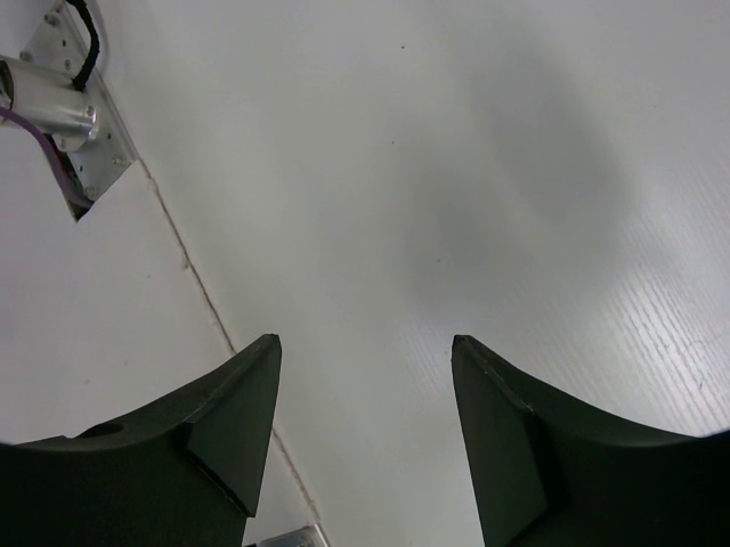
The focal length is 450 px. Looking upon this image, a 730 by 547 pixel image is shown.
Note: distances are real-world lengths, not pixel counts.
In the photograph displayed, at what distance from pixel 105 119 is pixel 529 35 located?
0.422 metres

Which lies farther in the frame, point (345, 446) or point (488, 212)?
point (345, 446)

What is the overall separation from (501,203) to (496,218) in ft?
0.036

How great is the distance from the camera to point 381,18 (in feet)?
1.111

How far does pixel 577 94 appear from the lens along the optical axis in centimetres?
29.0

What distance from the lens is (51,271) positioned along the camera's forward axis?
0.547 m

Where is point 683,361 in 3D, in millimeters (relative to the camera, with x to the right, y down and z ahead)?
(199, 53, 284)

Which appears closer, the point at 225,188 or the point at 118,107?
the point at 225,188

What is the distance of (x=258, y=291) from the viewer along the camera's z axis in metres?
0.421

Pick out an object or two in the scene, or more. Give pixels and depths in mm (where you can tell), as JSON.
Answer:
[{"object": "metal mounting plate", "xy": [108, 153], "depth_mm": 473}, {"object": "purple cable", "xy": [54, 161]}]

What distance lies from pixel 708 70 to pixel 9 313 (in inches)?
31.04

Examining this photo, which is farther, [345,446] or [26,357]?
[26,357]

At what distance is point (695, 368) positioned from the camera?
0.925 ft

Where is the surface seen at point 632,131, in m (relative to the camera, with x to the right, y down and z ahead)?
(0.164, -0.093, 0.280)

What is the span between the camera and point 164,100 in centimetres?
44.1

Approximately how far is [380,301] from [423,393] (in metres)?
0.083

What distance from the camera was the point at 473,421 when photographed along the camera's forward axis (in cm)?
12.1

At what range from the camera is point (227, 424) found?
94 millimetres
